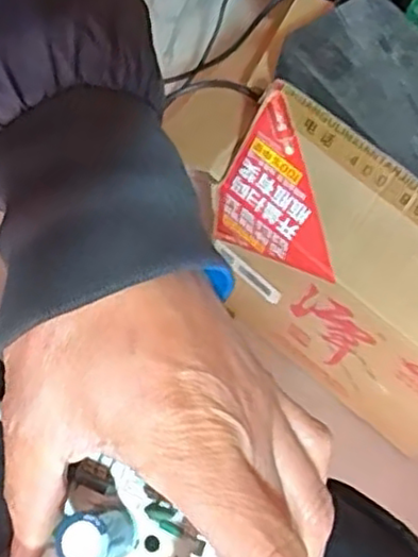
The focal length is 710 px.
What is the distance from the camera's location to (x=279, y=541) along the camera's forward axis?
0.652 ft

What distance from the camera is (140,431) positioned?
0.206 m

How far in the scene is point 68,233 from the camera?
0.733ft

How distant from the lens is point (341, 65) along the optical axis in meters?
0.591

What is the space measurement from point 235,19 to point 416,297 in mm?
682

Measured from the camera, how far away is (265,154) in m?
0.612

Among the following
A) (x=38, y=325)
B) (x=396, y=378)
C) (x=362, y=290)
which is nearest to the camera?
(x=38, y=325)

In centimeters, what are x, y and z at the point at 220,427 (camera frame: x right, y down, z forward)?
(0.3, 4.4, 20.9)

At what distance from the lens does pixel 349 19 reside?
607mm

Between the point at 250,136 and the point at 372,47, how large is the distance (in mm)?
123

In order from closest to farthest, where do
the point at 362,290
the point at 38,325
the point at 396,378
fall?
1. the point at 38,325
2. the point at 362,290
3. the point at 396,378

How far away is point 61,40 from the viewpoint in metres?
0.231

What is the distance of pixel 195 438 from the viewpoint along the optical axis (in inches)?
8.05

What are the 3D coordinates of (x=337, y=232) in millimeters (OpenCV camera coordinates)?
(105, -38, 595)

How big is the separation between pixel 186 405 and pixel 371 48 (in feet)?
1.549

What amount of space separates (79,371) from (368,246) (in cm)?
40.9

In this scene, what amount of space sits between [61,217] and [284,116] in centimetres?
39.4

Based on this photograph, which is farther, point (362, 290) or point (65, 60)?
point (362, 290)

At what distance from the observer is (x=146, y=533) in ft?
0.814

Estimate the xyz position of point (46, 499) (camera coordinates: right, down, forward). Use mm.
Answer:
(-54, 73, 231)

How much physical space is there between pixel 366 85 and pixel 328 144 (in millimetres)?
60

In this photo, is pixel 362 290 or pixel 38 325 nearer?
pixel 38 325
